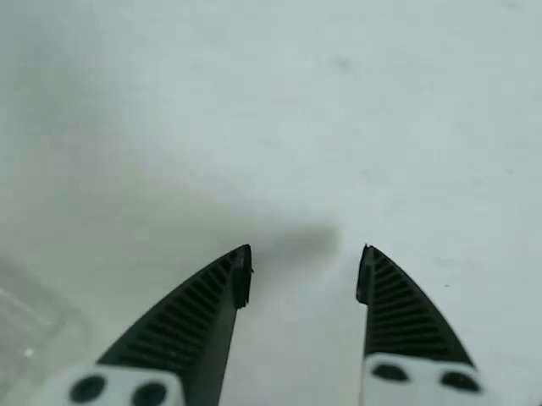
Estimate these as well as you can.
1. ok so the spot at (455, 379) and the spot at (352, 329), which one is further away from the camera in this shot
spot at (352, 329)
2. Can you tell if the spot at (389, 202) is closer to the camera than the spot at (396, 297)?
nope
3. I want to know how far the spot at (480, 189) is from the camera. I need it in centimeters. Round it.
16
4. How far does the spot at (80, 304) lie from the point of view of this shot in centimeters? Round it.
17
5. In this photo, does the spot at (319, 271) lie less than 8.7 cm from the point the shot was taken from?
nope
